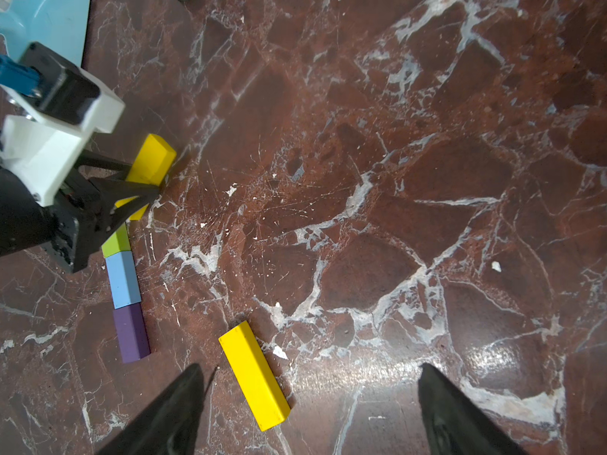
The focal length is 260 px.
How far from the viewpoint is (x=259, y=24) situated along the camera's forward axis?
261 mm

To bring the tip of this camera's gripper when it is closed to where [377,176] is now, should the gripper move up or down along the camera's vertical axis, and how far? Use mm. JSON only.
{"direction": "up", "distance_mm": 92}

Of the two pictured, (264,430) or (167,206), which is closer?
(264,430)

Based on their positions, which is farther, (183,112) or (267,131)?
(183,112)

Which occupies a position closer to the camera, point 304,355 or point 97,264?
point 304,355

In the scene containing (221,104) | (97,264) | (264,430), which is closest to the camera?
(264,430)

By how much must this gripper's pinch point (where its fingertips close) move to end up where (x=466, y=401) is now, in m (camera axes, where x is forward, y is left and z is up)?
(-0.022, -0.044, 0.003)

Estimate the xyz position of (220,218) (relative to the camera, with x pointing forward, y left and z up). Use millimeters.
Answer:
(278, 88, 9)

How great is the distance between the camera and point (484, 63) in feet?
0.626

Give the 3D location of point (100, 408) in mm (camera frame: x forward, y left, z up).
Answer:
(349, 271, -225)

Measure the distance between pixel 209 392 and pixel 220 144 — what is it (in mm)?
253

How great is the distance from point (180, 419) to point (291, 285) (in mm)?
172

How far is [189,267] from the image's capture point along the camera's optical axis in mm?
293

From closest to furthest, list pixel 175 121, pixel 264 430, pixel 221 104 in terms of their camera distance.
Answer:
pixel 264 430, pixel 221 104, pixel 175 121

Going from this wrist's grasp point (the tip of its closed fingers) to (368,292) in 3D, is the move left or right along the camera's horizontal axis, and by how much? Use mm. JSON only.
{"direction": "right", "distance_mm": 54}

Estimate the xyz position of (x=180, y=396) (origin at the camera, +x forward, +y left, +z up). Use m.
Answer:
(0.079, 0.037, -0.048)

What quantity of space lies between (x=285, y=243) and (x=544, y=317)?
207 millimetres

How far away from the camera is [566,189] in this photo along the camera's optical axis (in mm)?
174

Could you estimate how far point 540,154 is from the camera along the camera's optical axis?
0.179 metres

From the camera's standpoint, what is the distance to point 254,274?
263mm

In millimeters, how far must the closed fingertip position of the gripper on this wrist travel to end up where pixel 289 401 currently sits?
188

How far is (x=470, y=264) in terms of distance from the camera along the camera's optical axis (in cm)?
19.4

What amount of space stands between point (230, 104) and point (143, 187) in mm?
120

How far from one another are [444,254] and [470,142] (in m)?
0.083

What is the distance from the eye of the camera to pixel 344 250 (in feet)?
0.754

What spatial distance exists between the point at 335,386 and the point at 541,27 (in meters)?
0.308

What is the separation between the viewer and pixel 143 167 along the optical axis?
0.285 meters
